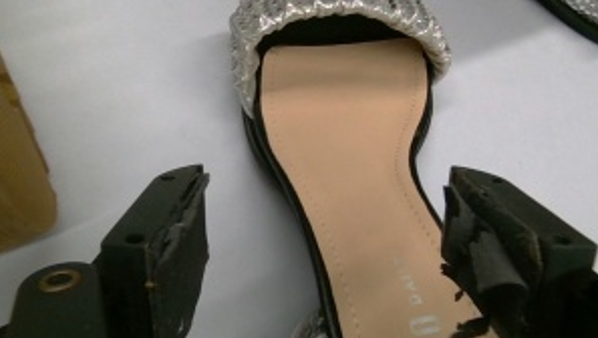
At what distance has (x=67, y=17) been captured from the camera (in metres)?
0.20

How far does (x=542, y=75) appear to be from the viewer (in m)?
0.24

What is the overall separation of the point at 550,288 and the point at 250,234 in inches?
4.58

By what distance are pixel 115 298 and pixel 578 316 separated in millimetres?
75

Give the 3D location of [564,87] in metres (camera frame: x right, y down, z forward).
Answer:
(0.145, -0.044, 0.240)

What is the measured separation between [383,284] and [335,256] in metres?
0.02

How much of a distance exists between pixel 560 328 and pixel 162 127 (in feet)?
0.51

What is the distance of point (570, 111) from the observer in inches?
9.18

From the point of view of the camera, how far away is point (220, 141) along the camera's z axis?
18.5 centimetres

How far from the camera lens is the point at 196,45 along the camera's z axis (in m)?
0.20

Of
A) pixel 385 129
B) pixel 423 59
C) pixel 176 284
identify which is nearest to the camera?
pixel 176 284

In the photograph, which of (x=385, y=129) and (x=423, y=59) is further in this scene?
(x=423, y=59)

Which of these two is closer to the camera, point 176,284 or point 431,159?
point 176,284

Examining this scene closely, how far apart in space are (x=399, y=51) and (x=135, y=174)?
130 millimetres

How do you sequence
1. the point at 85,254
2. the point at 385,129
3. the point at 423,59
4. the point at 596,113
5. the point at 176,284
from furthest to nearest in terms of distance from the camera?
the point at 596,113, the point at 423,59, the point at 385,129, the point at 85,254, the point at 176,284

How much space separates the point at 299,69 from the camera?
0.619 feet

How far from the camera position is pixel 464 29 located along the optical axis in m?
0.24

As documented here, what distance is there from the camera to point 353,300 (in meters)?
0.12

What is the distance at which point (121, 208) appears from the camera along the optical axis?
0.17 metres

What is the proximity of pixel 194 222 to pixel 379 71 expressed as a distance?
0.448 feet

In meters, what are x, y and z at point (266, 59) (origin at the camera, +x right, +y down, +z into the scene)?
(-0.014, -0.047, 0.187)

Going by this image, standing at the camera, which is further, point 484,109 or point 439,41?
point 484,109

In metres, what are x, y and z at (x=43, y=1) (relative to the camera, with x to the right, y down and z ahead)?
(-0.118, -0.077, 0.199)
